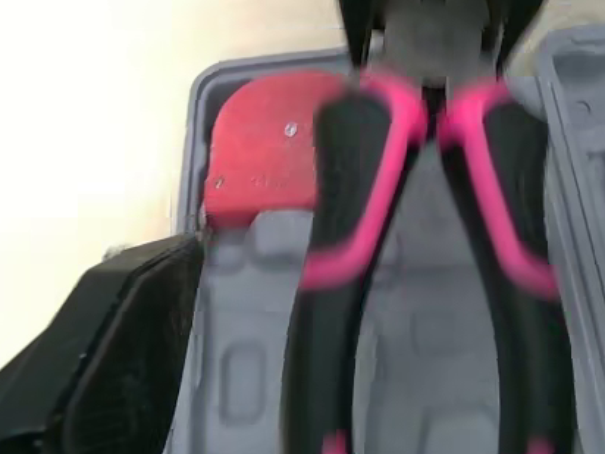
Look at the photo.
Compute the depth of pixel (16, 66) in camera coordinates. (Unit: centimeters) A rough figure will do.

27cm

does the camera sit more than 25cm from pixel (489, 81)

no

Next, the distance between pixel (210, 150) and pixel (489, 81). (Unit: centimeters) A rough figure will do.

12cm

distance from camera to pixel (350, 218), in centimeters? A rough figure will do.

10cm

